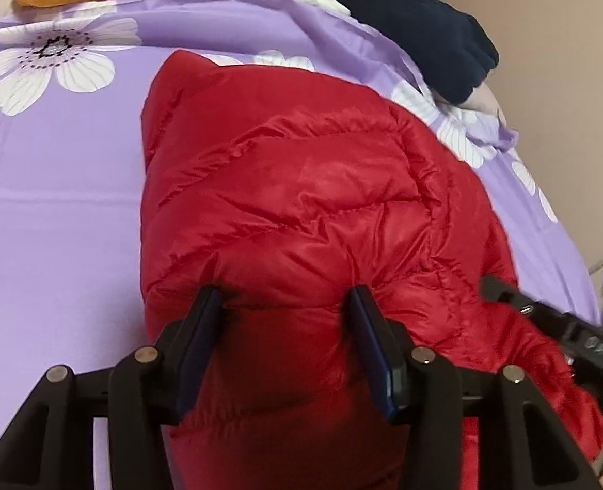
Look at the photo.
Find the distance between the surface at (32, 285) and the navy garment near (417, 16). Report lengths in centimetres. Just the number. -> 55.4
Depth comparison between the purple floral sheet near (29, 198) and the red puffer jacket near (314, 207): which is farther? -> purple floral sheet
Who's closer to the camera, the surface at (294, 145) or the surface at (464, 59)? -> surface at (294, 145)
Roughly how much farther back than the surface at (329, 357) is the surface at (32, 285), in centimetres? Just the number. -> 5.1
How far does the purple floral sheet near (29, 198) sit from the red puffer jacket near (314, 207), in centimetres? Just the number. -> 21.7
